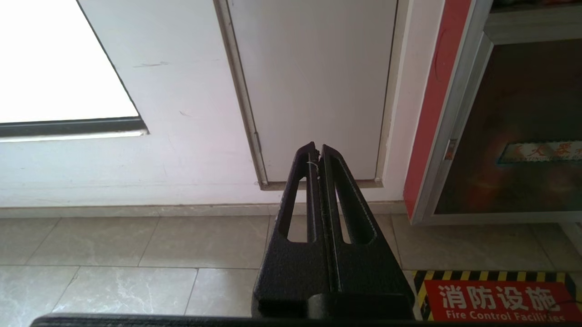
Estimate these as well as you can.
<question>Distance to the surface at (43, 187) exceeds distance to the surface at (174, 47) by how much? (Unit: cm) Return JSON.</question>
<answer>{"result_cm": 54.9}</answer>
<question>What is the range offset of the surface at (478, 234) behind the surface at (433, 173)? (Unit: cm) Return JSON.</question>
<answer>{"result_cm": 28.8}</answer>
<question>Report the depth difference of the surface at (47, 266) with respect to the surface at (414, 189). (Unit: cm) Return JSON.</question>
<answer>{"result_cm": 25.8}</answer>
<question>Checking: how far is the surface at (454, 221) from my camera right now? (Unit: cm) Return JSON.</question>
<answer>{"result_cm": 119.5}</answer>
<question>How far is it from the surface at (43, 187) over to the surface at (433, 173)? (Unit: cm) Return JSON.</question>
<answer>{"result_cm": 184.5}</answer>
